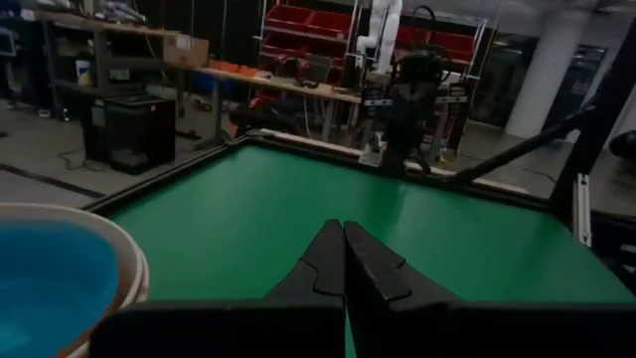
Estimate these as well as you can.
closer to camera (the surface at (617, 102) vs the surface at (62, 282)): The surface at (62, 282)
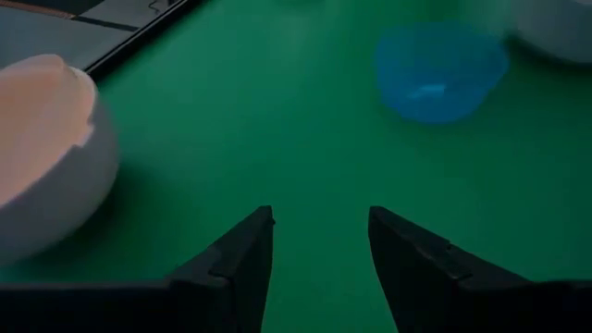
closer to camera (the surface at (52, 206) vs the surface at (191, 191)): The surface at (52, 206)
